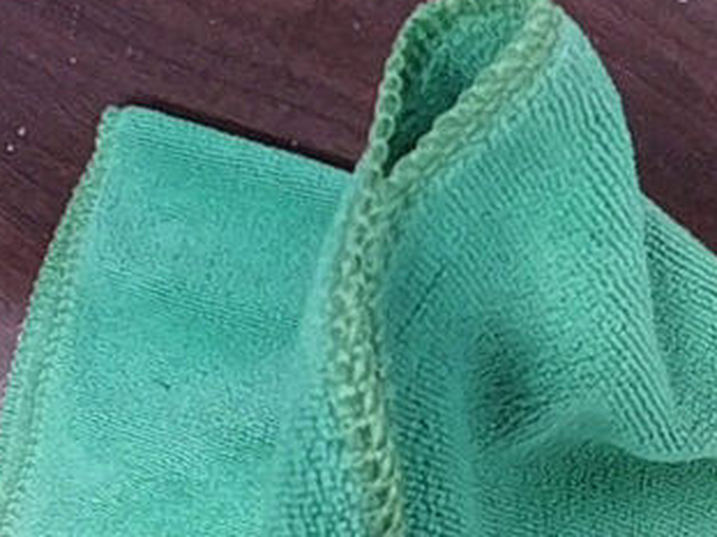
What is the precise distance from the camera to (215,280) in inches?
7.44

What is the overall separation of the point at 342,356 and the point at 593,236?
6.2 centimetres

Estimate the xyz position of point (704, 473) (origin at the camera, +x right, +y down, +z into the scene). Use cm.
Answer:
(8.3, 4.9, 17.1)

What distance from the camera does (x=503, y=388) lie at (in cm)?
14.9

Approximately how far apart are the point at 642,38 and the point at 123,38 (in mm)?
141

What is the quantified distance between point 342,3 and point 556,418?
0.119 m

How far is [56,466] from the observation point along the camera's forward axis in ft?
0.623

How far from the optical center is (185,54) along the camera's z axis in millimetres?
202

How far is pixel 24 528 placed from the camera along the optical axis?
0.191 metres

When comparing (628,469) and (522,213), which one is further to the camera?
(628,469)

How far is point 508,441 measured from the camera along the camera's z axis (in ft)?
0.510

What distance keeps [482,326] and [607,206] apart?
31mm

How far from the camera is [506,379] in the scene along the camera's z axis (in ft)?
0.487

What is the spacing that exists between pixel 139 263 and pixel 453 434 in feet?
0.300

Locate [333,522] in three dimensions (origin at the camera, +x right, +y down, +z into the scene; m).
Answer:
(-0.003, 0.030, 0.089)

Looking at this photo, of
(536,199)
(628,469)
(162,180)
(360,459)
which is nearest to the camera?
(360,459)

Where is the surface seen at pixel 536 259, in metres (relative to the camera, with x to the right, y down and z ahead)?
(0.031, -0.002, 0.136)

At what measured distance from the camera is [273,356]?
0.186 m

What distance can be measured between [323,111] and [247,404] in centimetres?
7.6

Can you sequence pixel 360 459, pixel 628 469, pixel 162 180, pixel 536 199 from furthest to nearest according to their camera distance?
pixel 162 180
pixel 628 469
pixel 536 199
pixel 360 459

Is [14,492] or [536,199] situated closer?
[536,199]

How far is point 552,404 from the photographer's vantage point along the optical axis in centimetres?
15.1
